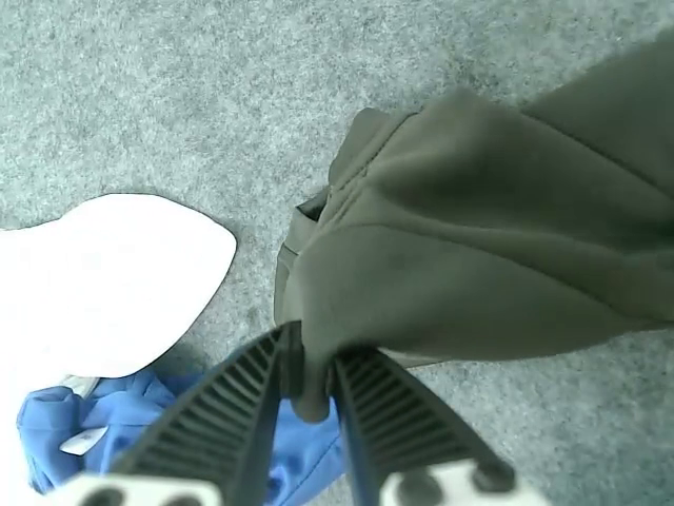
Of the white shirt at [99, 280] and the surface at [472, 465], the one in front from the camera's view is the surface at [472, 465].
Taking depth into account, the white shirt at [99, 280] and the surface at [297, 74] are one hundred fifty-four millimetres apart.
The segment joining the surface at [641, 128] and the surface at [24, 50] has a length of three hundred thirty-nine millimetres.
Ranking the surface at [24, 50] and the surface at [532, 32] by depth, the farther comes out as the surface at [24, 50].
